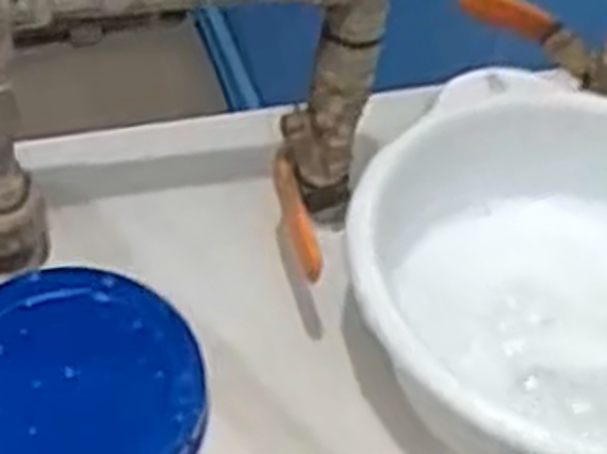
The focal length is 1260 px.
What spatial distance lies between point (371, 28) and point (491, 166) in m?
0.110

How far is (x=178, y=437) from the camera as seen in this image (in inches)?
21.55

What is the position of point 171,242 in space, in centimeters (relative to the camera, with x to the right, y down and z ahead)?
(-7.0, 0.8, 66.4)

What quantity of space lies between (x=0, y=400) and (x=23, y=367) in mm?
20

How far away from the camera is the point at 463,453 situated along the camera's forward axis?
1.894 feet

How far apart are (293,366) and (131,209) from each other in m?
0.126

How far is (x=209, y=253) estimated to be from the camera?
664mm

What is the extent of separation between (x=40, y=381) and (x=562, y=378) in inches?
9.30

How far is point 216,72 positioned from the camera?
3.490 ft

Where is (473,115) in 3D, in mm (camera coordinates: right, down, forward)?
(83, -55, 630)

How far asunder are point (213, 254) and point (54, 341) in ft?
0.403

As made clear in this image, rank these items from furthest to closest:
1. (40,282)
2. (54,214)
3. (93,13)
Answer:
(54,214) > (40,282) > (93,13)

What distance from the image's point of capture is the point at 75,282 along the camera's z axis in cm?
58.9

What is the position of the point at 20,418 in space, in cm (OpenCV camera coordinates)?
(-12.1, 8.2, 53.7)

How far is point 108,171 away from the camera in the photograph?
26.65 inches

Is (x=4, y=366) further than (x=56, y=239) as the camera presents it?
No

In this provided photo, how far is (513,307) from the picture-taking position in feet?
2.020

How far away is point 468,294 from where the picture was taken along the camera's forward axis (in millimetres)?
617

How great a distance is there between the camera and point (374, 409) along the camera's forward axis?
59.6 centimetres

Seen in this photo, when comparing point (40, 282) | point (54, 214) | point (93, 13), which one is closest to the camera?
point (93, 13)

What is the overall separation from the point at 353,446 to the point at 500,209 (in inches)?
5.67

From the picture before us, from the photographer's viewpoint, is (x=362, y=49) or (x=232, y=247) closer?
(x=362, y=49)
